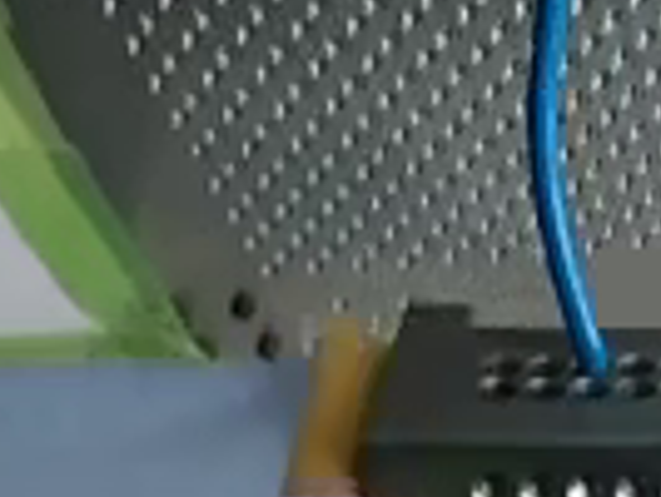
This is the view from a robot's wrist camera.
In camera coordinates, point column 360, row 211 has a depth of 58 centimetres.
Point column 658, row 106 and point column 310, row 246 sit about 16 centimetres from each other.
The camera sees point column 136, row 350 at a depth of 69 centimetres.
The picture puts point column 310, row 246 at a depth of 60 centimetres.
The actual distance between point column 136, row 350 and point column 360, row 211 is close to 15 centimetres.
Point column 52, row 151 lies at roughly 58 centimetres from the camera.
